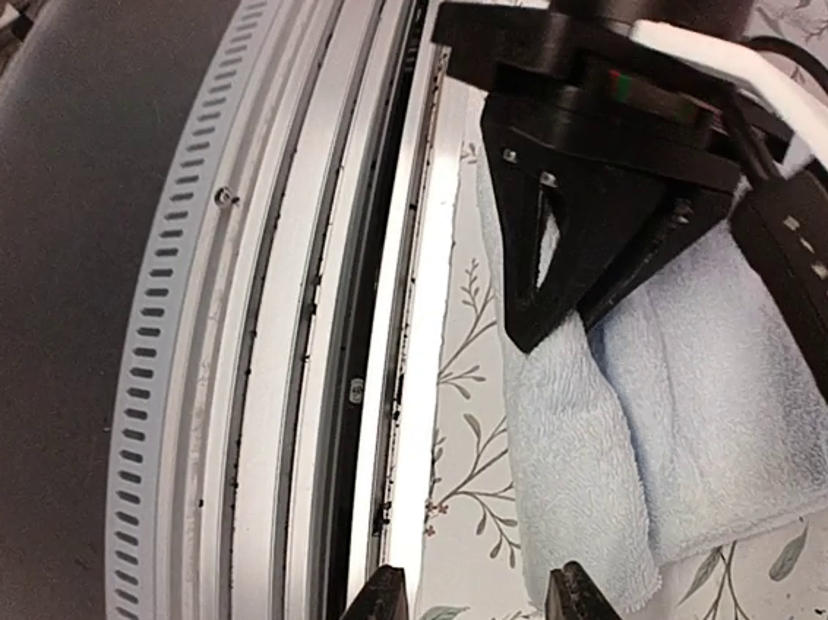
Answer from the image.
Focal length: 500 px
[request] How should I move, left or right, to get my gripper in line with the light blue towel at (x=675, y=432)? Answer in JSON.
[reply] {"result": "right"}
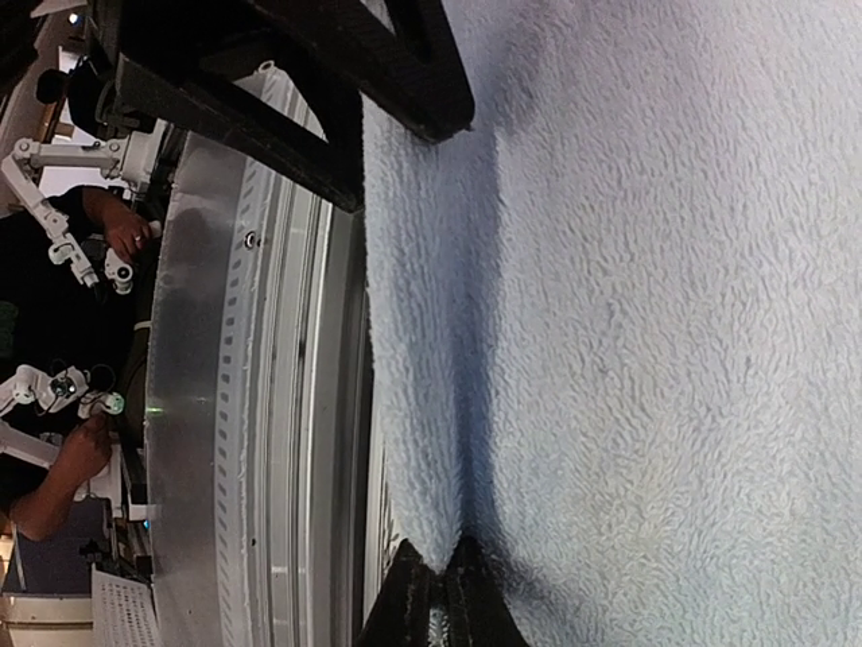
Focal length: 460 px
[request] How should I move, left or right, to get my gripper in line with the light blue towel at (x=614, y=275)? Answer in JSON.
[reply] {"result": "right"}
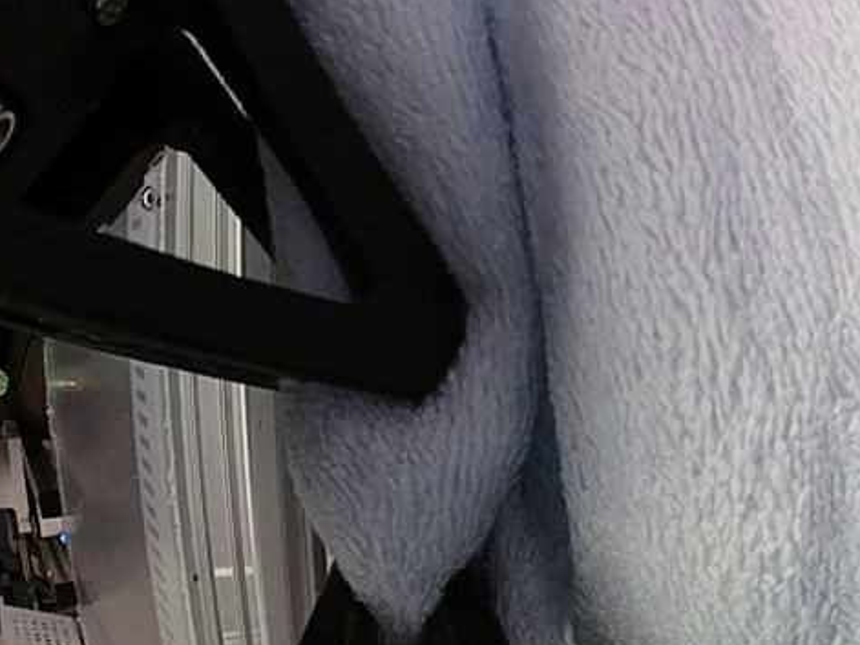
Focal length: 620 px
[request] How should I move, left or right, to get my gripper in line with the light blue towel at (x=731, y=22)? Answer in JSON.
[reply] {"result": "right"}
